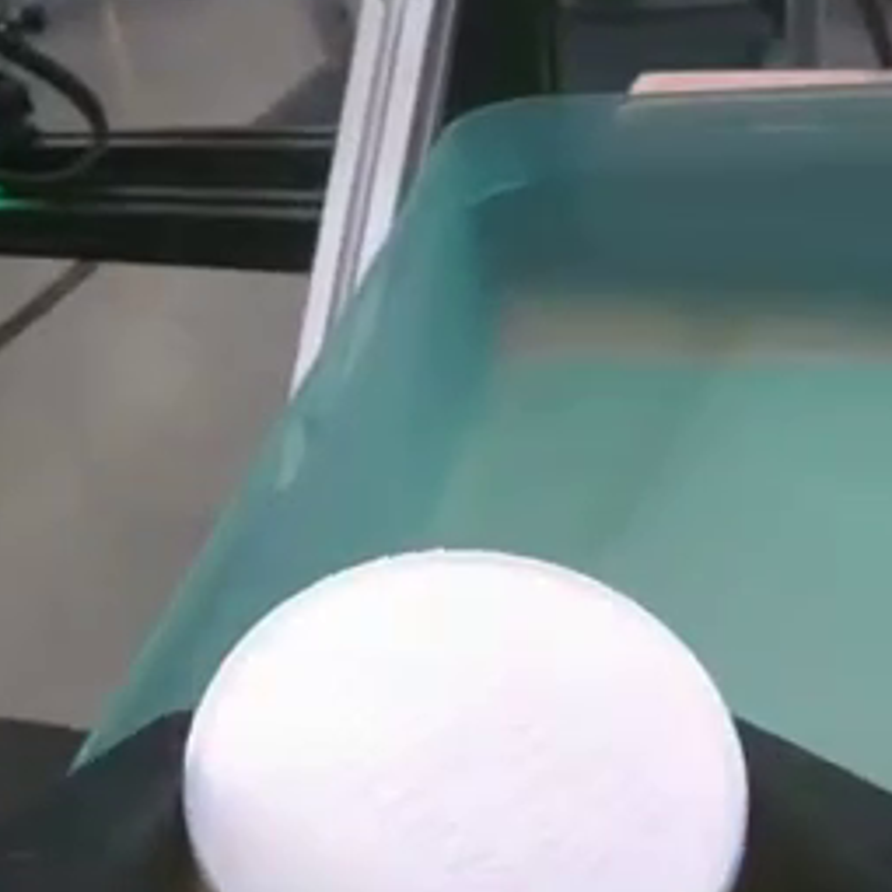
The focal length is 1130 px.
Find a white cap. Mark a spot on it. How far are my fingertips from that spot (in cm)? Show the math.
Where the fingertips would meet: at (446, 751), depth ~ 10.9 cm
White cap: at (463, 781), depth ~ 8.6 cm
Forward = object depth - fingertip depth = 8.6 - 10.9 = -2.3 cm
Right of the fingertips ~ -0.1 cm
Down from the fingertips ~ -0.2 cm
Distance = sqrt(forward**2 + right**2 + down**2) = sqrt((-2.3)**2 + (-0.1)**2 + (-0.2)**2) = 2.3 cm
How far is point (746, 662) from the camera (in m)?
0.213
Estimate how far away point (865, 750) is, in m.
0.194
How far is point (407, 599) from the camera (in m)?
0.097
